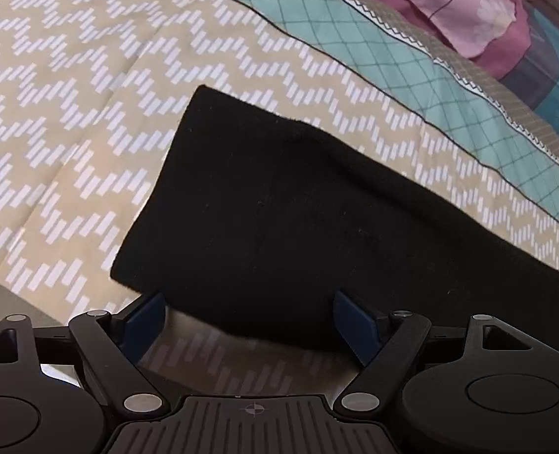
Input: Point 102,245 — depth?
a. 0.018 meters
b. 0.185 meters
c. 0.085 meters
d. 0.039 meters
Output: b
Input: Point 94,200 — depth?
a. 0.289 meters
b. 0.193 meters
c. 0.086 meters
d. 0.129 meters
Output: b
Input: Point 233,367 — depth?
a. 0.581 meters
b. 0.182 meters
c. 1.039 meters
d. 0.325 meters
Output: b
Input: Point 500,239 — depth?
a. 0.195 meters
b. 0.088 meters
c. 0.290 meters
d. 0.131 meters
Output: c
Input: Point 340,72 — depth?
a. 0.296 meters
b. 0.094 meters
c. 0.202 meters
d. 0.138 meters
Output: a
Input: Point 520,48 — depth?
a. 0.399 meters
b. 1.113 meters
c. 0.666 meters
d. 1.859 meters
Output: c
